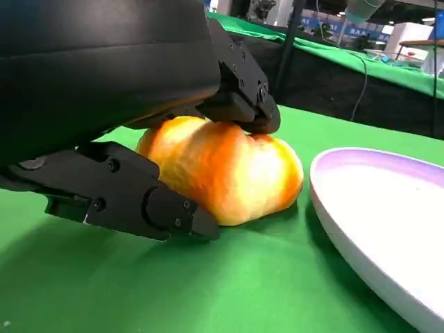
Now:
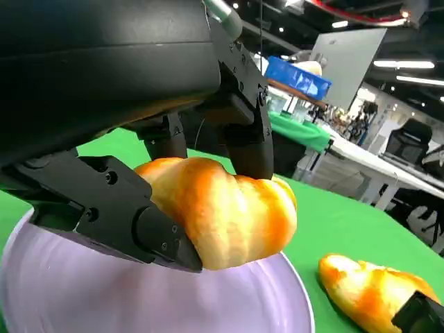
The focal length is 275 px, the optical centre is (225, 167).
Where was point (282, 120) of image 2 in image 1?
out of view
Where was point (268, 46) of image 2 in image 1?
[407, 11]
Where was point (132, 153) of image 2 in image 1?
[321, 131]
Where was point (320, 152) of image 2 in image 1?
out of view
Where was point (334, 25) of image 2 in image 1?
out of view
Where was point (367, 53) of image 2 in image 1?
out of view
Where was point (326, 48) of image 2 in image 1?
out of view
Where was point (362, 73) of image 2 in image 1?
out of view
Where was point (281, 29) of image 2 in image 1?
out of view
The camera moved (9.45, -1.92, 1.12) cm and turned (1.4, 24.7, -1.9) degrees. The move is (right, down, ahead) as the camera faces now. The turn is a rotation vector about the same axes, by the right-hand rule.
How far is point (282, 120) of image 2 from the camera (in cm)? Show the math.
Same point in image 1: out of view, so can't triangulate
Estimated depth ≈ 89.0 cm
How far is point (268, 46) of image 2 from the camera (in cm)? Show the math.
Same point in image 1: (407, 11)
Lens distortion: small
With the camera's turn undone = (407, 11) rotated by (-1.4, -24.7, 1.9) degrees = (270, 47)
Parallax in x = 270 − 268 = 2 px, too small to triangulate
Estimated depth ≈ 565.0 cm
